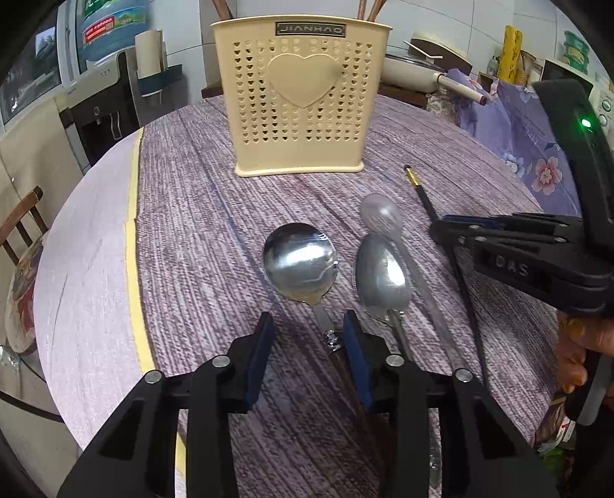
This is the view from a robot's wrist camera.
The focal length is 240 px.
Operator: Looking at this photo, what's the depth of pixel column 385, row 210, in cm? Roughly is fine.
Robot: About 17 cm.
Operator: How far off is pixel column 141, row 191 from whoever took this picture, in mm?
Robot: Roughly 207 mm from the viewpoint.
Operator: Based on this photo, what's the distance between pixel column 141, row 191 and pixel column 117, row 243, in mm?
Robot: It's about 78 mm.
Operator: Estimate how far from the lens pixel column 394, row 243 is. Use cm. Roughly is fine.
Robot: About 16 cm from the camera.
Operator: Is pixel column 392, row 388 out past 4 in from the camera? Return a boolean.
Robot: false
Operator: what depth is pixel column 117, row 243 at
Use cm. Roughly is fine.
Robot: That's 16 cm.
